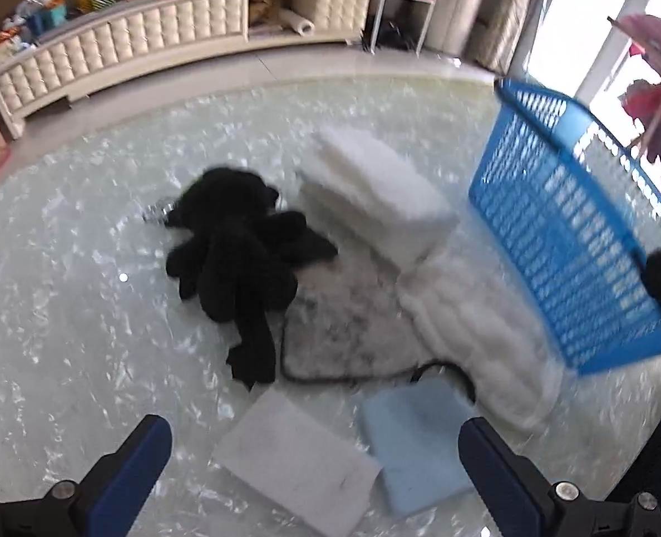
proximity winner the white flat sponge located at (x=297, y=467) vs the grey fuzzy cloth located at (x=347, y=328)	the white flat sponge
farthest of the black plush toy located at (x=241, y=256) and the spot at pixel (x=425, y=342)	the spot at pixel (x=425, y=342)
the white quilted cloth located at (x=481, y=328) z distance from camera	22.1 centimetres
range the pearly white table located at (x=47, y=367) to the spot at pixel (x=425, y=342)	29.1 centimetres
